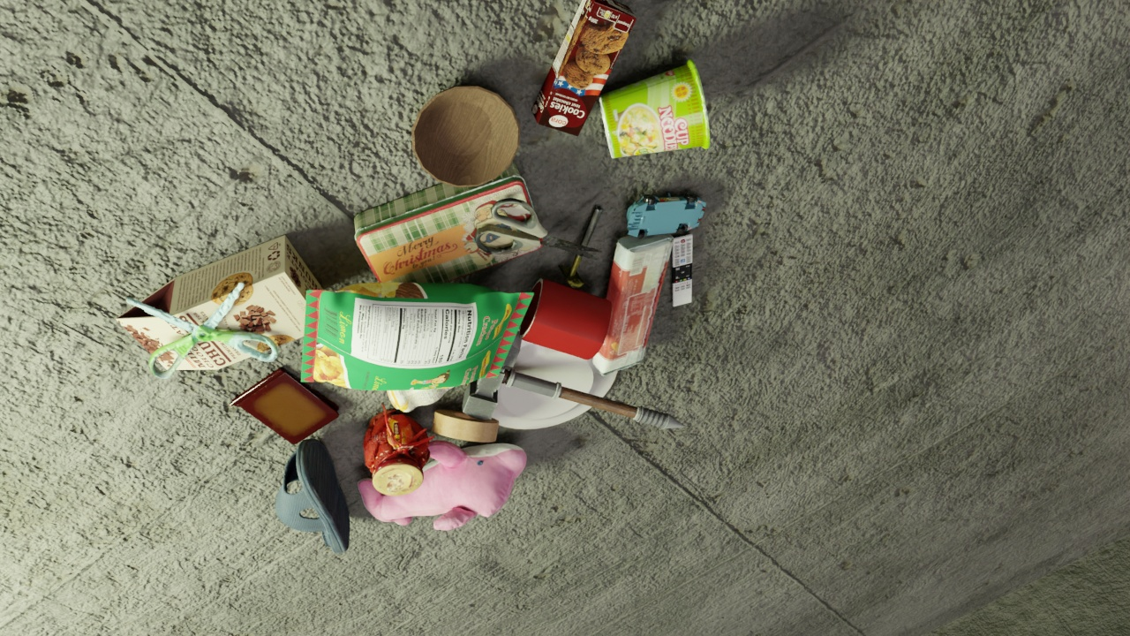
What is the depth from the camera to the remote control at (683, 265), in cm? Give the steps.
Edges: (681, 235), (681, 305)
Physical span across the view ~ 9.7 cm
Apparent span = 305 - 235 = 70 px
Focal length ~ 810 px
Distance = focal length * physical span / apparent span = 810 * 9.7 / 70 = 112.2 cm
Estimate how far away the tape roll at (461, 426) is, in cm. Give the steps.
Edges: (433, 420), (497, 433)
Physical span across the view ~ 9.5 cm
Apparent span = sqrt((497 - 433)**2 + (433 - 420)**2) = 65 px
Distance = focal length * physical span / apparent span = 810 * 9.5 / 65 = 118.4 cm
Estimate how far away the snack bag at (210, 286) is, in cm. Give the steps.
Edges: (140, 345), (314, 276)
Physical span across the view ~ 21.8 cm
Apparent span = sqrt((314 - 140)**2 + (345 - 276)**2) = 187 px
Distance = focal length * physical span / apparent span = 810 * 21.8 / 187 = 94.4 cm
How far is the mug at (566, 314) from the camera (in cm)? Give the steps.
Edges: (527, 312), (606, 336)
Physical span across the view ~ 10.9 cm
Apparent span = sqrt((606 - 527)**2 + (336 - 312)**2) = 83 px
Distance = focal length * physical span / apparent span = 810 * 10.9 / 83 = 106.4 cm
